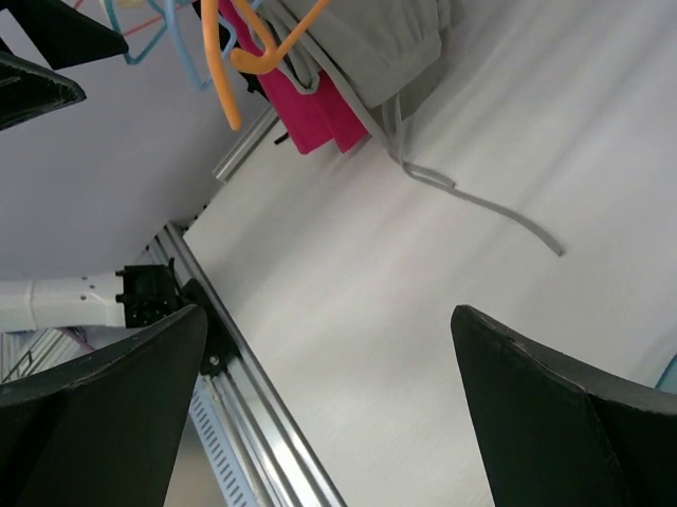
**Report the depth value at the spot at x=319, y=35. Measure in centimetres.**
44.6 cm

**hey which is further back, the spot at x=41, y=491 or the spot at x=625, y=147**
the spot at x=625, y=147

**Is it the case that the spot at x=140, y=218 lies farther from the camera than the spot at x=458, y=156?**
yes

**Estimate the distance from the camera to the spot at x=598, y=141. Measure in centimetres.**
45.5 cm

